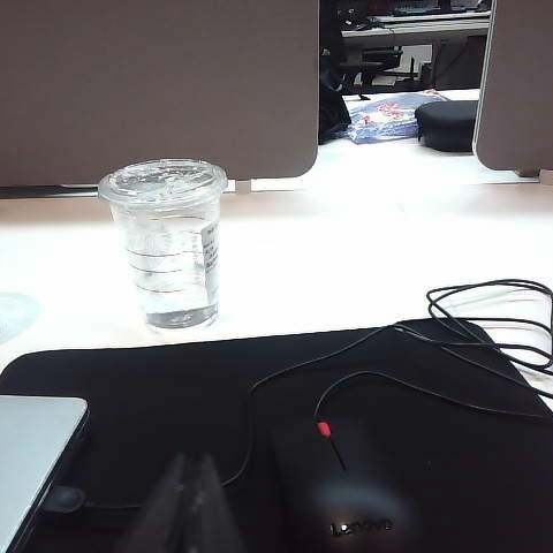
**The dark mouse at (345, 501) sideways from the fingers: how far? Reply in plain English.**
Relative to the jaws, the side-to-side position of the dark mouse at (345, 501) is 5.3 cm to the right.

**What distance is the dark mouse at (345, 501) from the camera at? Reply in plain English.**
In this image, the depth of the dark mouse at (345, 501) is roughly 24.1 cm.

**In the camera's picture, would you move the gripper up or down to point at the dark mouse at (345, 501)? Reply in plain English.**
The gripper, to aim squarely at the dark mouse at (345, 501), must move in the image down.

